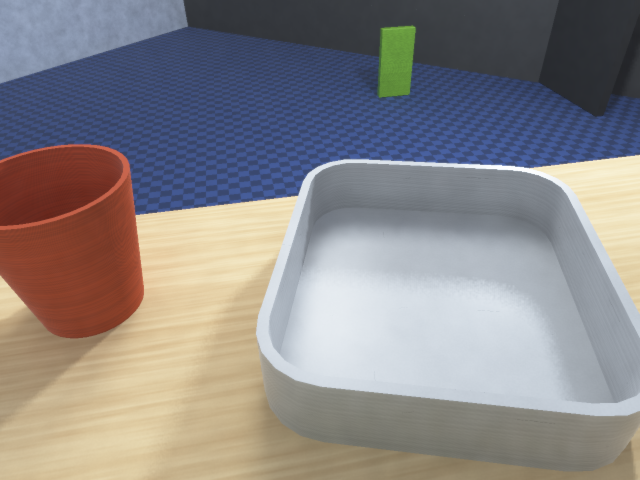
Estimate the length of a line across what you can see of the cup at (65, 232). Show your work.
Physical size ≈ 10.6 cm
Edges: (56, 146), (78, 337)
Size in the image = √((78 − 56)² + (337 − 146)²) = 192 px
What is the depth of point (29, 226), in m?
0.203
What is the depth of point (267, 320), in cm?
21.4
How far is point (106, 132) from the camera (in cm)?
214.0
